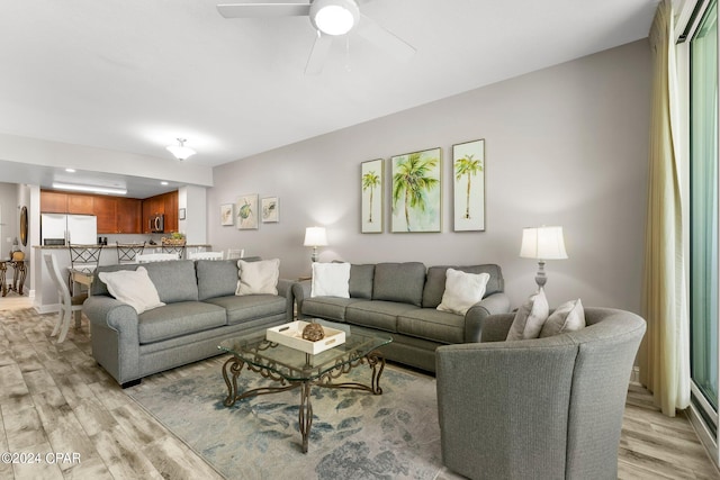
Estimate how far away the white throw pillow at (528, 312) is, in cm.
162.2
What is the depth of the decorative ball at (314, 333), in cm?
217.8
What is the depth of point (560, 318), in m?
1.495
